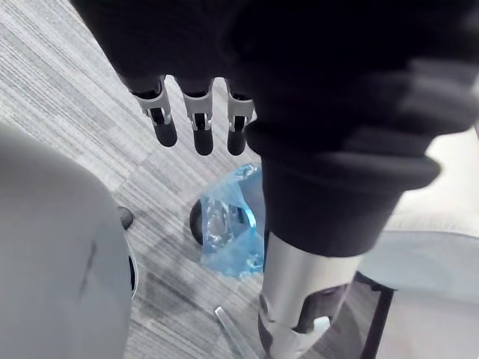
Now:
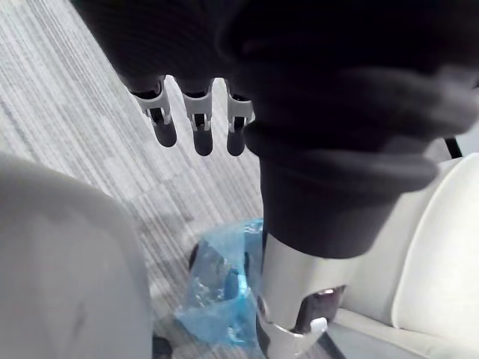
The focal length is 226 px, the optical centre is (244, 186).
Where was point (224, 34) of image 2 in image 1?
on the gripper
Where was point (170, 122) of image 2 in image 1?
on the gripper
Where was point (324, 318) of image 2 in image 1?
on the gripper
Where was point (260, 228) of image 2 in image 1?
[248, 174]
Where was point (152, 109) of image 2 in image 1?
on the gripper
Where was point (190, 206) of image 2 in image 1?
[175, 180]
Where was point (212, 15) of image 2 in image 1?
on the gripper
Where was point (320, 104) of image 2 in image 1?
on the gripper
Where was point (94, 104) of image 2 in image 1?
[40, 104]
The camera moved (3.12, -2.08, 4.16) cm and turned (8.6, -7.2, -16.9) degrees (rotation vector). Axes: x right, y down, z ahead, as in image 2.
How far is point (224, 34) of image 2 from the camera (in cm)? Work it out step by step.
In image 1: it moves with the camera, so can't triangulate
Depth by eye ~ 5.3 cm
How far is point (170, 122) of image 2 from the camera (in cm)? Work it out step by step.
In image 1: it moves with the camera, so can't triangulate
Depth by eye ~ 15.3 cm
